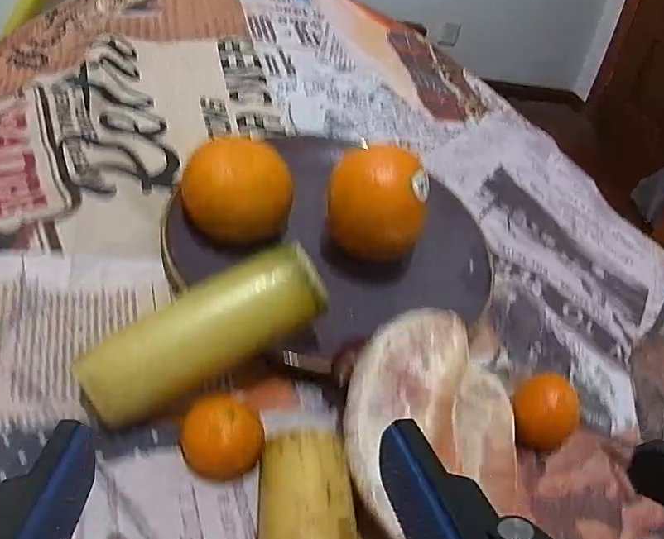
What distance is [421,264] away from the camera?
308 millimetres

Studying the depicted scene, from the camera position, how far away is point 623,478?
21.9 cm

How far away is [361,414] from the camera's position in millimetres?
188

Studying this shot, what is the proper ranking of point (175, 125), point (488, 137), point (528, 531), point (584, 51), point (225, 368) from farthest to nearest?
point (584, 51) → point (488, 137) → point (175, 125) → point (225, 368) → point (528, 531)

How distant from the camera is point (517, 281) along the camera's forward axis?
31.5 cm

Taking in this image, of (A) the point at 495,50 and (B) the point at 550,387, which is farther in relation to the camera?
(A) the point at 495,50

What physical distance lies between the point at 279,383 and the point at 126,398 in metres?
0.075

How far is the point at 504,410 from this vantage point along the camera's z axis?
0.227 metres

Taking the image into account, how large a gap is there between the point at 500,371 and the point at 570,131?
7.008 feet

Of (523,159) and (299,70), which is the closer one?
(523,159)

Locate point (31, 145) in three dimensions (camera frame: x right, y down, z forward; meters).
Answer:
(-0.211, -0.093, 0.313)

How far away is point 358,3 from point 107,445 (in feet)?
2.286

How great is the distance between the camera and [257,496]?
0.611 ft

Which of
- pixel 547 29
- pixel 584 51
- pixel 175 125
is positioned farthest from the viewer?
pixel 584 51

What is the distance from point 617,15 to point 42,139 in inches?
94.80

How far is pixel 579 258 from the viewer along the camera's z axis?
1.245 ft

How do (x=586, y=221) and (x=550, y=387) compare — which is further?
(x=586, y=221)

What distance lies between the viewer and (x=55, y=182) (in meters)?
0.305

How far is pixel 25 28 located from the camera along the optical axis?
0.585 metres

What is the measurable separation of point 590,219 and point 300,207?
28.1 cm

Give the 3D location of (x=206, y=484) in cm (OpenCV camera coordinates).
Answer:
(-4.8, 8.6, 18.5)

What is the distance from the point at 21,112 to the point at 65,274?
180mm

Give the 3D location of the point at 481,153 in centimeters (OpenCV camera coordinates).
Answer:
(13.5, -10.2, 43.2)
